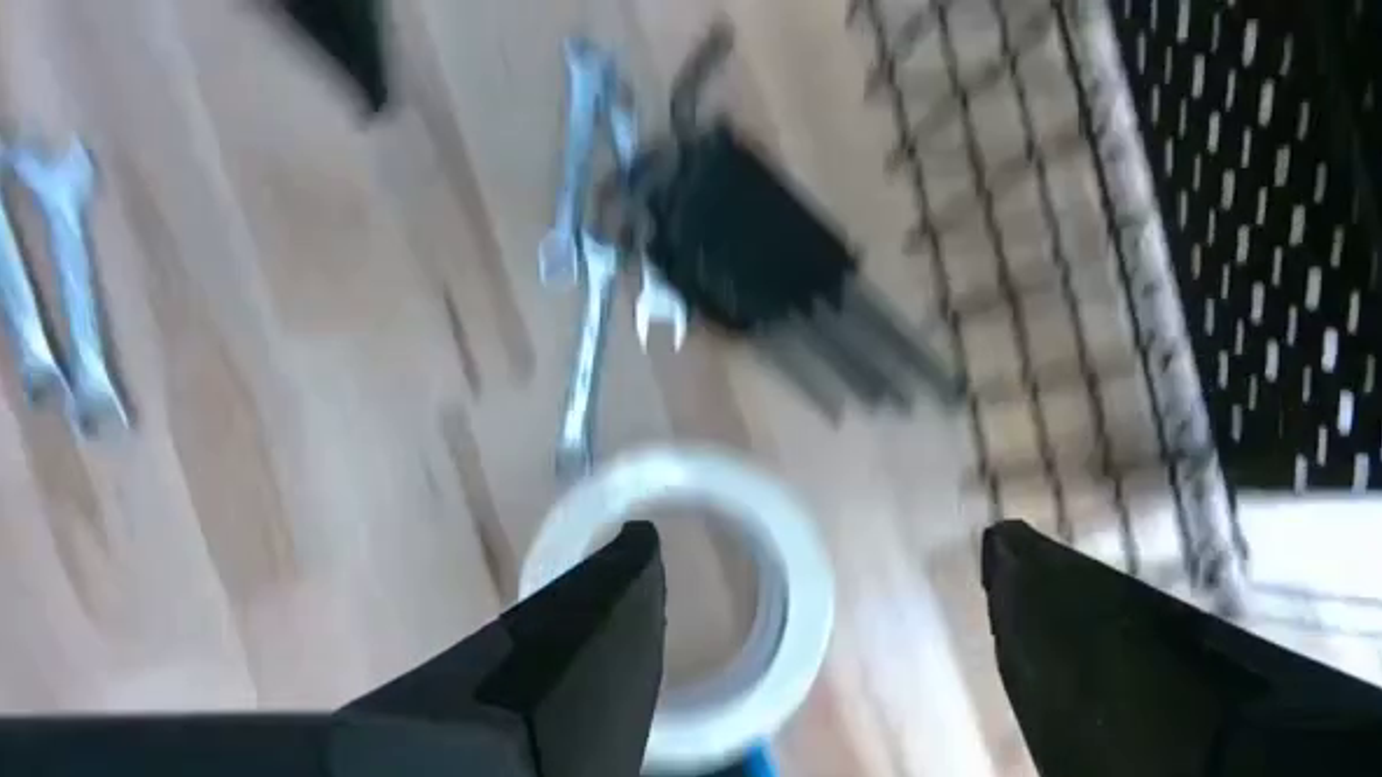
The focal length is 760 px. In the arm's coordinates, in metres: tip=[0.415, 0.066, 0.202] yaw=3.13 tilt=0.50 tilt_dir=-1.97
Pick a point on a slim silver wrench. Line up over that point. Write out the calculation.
Slim silver wrench: pixel (59, 176)
Where the gripper would land: (679, 516)
Error right in the picture ~ -0.229 m
Error up in the picture ~ 0.124 m
Picture right, in the arm's axes = (cos(yaw), sin(yaw)) = (cos(3.13), sin(3.13)) = (-1.000, 0.012)
Picture up, in the arm's axes = (-sin(yaw), cos(yaw)) = (-0.012, -1.000)
Move = error right * picture right + error up * picture up = -0.229 * (-1.000, 0.012) + 0.124 * (-0.012, -1.000) = (0.228, -0.127) m
Target = tip + move = (0.415, 0.066) + (0.228, -0.127) = (0.643, -0.061) m
Length of the move = sqrt(0.228**2 + (-0.127)**2) = 0.261 m
Lined up to begin with (within 0.02 m)? 0.261 >= 0.02, so no
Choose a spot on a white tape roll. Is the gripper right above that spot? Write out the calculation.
White tape roll: pixel (720, 715)
Where the gripper would land: (679, 516)
Error right in the picture ~ 0.012 m
Error up in the picture ~ -0.072 m
Picture right, in the arm's axes = (cos(yaw), sin(yaw)) = (cos(3.13), sin(3.13)) = (-1.000, 0.012)
Picture up, in the arm's axes = (-sin(yaw), cos(yaw)) = (-0.012, -1.000)
Move = error right * picture right + error up * picture up = 0.012 * (-1.000, 0.012) + (-0.072) * (-0.012, -1.000) = (-0.011, 0.072) m
Target = tip + move = (0.415, 0.066) + (-0.011, 0.072) = (0.404, 0.138) m
Length of the move = sqrt((-0.011)**2 + 0.072**2) = 0.073 m
Lined up (within 0.02 m)? 0.073 >= 0.02, so no
